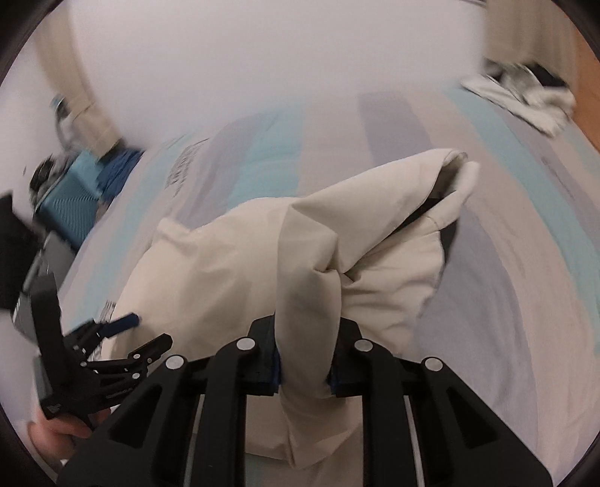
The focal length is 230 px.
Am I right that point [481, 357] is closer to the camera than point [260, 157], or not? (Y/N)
Y
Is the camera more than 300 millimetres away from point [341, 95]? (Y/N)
Y
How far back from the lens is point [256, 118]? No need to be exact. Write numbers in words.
six hundred forty-four millimetres
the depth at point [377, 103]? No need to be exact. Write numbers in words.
five hundred twenty-three millimetres
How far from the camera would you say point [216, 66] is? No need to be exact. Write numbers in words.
five hundred seventy millimetres
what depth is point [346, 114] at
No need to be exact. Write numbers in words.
five hundred twenty-four millimetres
